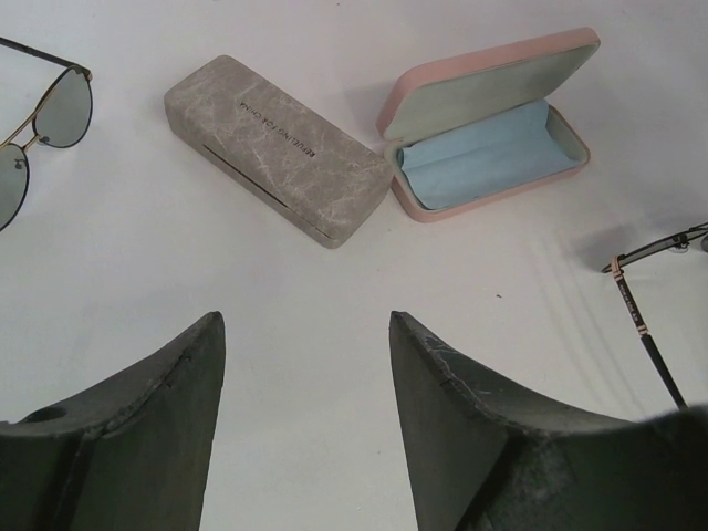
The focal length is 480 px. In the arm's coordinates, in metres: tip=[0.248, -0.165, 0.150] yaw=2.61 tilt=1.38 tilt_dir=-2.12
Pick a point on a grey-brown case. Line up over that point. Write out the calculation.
Grey-brown case: pixel (278, 149)
Spot straight below the gripper: (281, 415)
Error right in the picture ≈ -0.009 m
Error up in the picture ≈ 0.163 m
Picture right, in the arm's axes = (cos(yaw), sin(yaw)) = (cos(2.61), sin(2.61)) = (-0.862, 0.507)
Picture up, in the arm's axes = (-sin(yaw), cos(yaw)) = (-0.507, -0.862)
Move = error right · picture right + error up · picture up = -0.009 · (-0.862, 0.507) + 0.163 · (-0.507, -0.862) = (-0.075, -0.145) m
New position = tip + move = (0.248, -0.165) + (-0.075, -0.145) = (0.173, -0.310) m
Length of the move = √((-0.075)² + (-0.145)²) = 0.163 m
Already lined up (within 0.02 m)? 0.163 ≥ 0.02, so no
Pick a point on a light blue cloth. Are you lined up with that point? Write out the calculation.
Light blue cloth: pixel (488, 166)
Spot straight below the gripper: (281, 415)
Error right in the picture ≈ 0.154 m
Error up in the picture ≈ 0.187 m
Picture right, in the arm's axes = (cos(yaw), sin(yaw)) = (cos(2.61), sin(2.61)) = (-0.862, 0.507)
Picture up, in the arm's axes = (-sin(yaw), cos(yaw)) = (-0.507, -0.862)
Move = error right · picture right + error up · picture up = 0.154 · (-0.862, 0.507) + 0.187 · (-0.507, -0.862) = (-0.228, -0.083) m
New position = tip + move = (0.248, -0.165) + (-0.228, -0.083) = (0.020, -0.248) m
Length of the move = √((-0.228)² + (-0.083)²) = 0.243 m
Lined up (within 0.02 m)? 0.243 ≥ 0.02, so no
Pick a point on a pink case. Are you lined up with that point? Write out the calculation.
Pink case: pixel (495, 93)
Spot straight below the gripper: (281, 415)
Error right in the picture ≈ 0.144 m
Error up in the picture ≈ 0.216 m
Picture right, in the arm's axes = (cos(yaw), sin(yaw)) = (cos(2.61), sin(2.61)) = (-0.862, 0.507)
Picture up, in the arm's axes = (-sin(yaw), cos(yaw)) = (-0.507, -0.862)
Move = error right · picture right + error up · picture up = 0.144 · (-0.862, 0.507) + 0.216 · (-0.507, -0.862) = (-0.234, -0.113) m
New position = tip + move = (0.248, -0.165) + (-0.234, -0.113) = (0.014, -0.278) m
Length of the move = √((-0.234)² + (-0.113)²) = 0.260 m
Lined up (within 0.02 m)? 0.260 ≥ 0.02, so no
